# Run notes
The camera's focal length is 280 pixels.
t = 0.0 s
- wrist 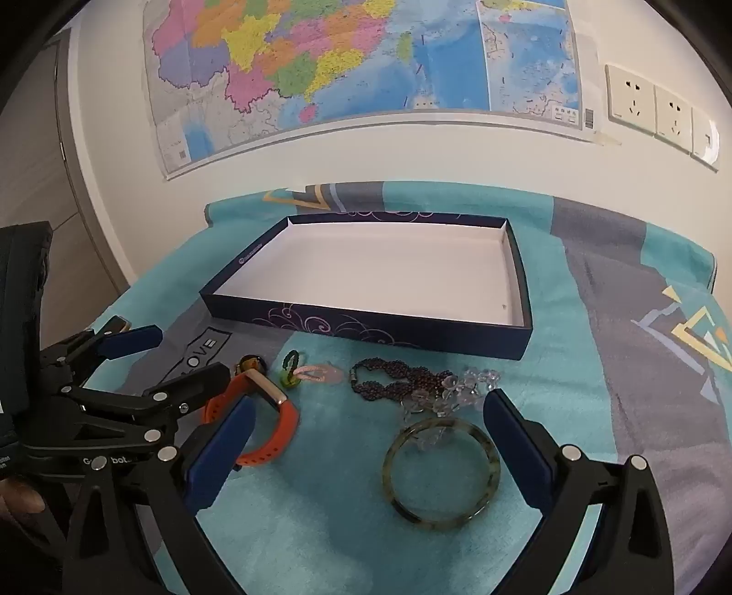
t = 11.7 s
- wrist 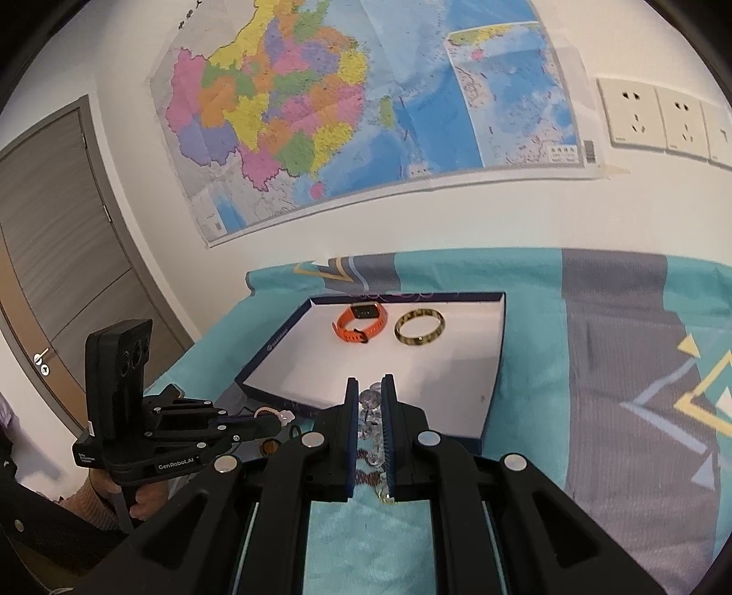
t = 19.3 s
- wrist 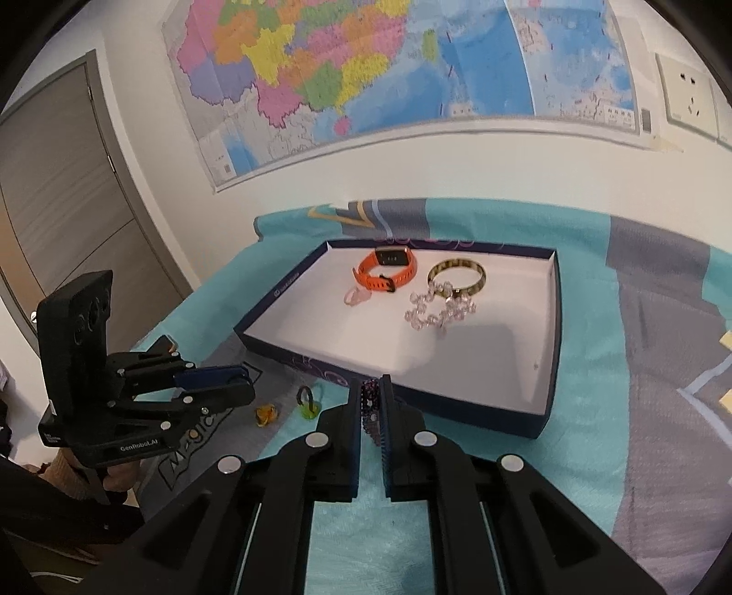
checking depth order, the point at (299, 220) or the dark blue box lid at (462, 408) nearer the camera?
The dark blue box lid at (462, 408).
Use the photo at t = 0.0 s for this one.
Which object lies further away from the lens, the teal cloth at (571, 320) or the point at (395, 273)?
The point at (395, 273).
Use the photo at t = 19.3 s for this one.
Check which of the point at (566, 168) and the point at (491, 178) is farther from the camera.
The point at (491, 178).
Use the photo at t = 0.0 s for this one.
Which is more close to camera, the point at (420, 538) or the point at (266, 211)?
The point at (420, 538).
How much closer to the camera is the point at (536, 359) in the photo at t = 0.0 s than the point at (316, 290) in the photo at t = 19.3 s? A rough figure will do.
16 cm.
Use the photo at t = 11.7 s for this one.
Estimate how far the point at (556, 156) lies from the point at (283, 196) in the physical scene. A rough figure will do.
46 cm.
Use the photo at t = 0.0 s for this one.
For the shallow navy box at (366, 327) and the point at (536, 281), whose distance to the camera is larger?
The point at (536, 281).
